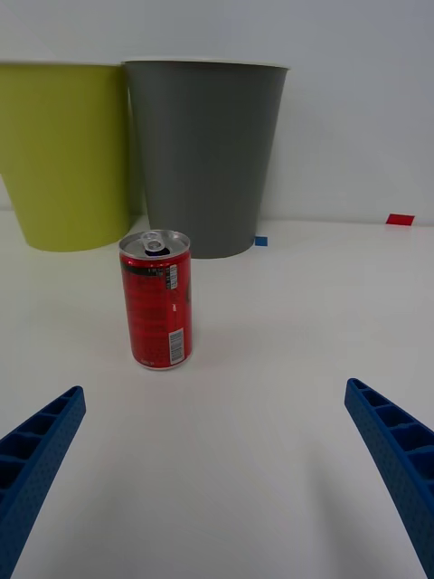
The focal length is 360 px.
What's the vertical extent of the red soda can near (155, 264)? I'd say 0.102 m.
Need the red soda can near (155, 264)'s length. It measures roughly 0.110 m.
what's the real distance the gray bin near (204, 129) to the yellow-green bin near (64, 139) Just about 0.170 m.
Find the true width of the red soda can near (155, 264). The red soda can near (155, 264): about 0.049 m.
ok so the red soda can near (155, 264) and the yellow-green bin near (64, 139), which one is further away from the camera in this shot The yellow-green bin is further.
